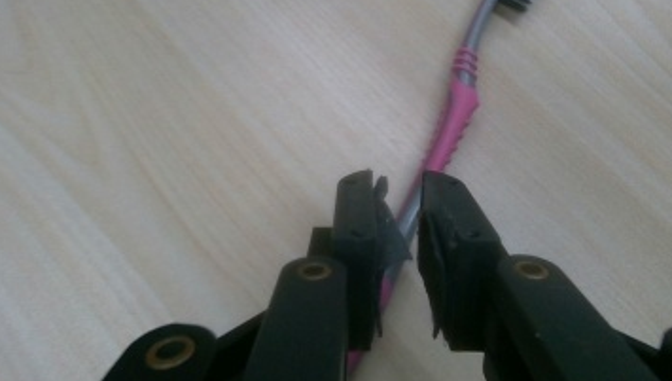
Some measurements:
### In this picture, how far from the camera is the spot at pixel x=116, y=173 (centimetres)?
14.9

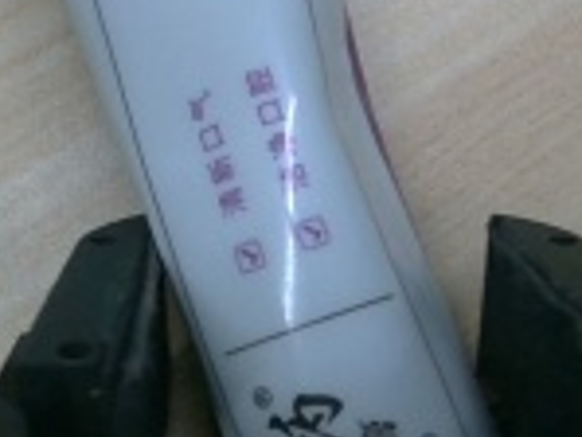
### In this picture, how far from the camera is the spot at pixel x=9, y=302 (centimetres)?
10.9

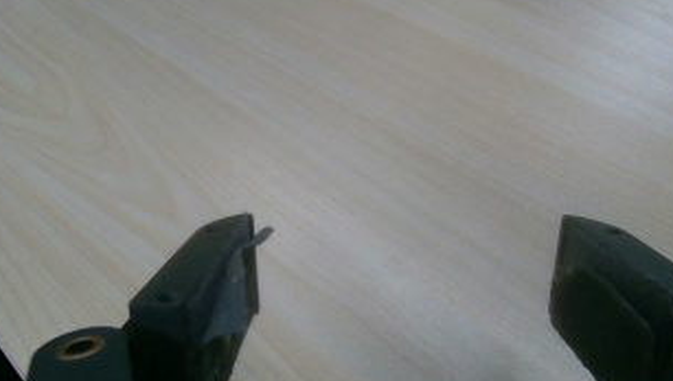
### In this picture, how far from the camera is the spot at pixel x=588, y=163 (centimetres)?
16.2

